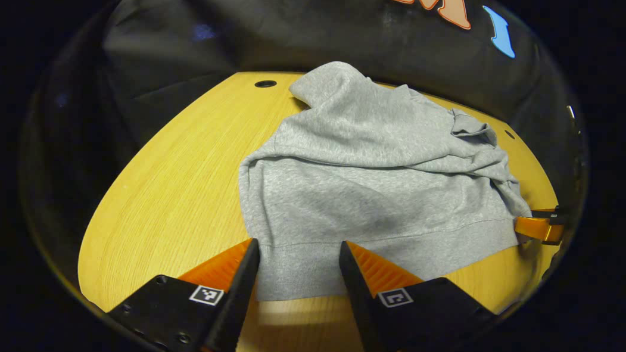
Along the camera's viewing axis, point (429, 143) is 22.9 centimeters out.
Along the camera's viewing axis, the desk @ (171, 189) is 17.6 centimeters out.
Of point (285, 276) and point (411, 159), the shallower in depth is point (285, 276).
